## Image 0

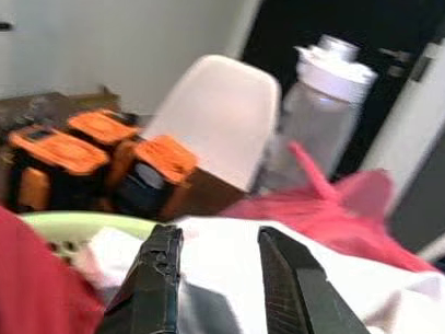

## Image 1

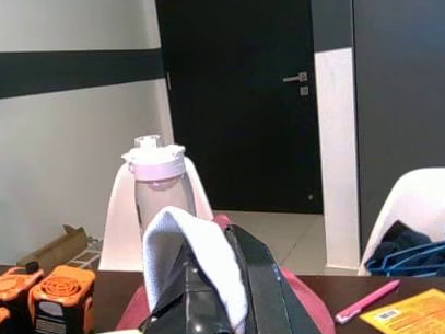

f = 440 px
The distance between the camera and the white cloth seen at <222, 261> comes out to 85 millimetres.
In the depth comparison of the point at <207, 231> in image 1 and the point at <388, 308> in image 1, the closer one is the point at <207, 231> in image 1.
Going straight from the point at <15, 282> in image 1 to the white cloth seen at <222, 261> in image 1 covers 526 millimetres.
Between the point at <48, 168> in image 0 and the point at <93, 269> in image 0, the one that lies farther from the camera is the point at <48, 168> in image 0.
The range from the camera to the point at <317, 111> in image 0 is 438 millimetres.
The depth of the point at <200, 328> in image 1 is 70 millimetres.
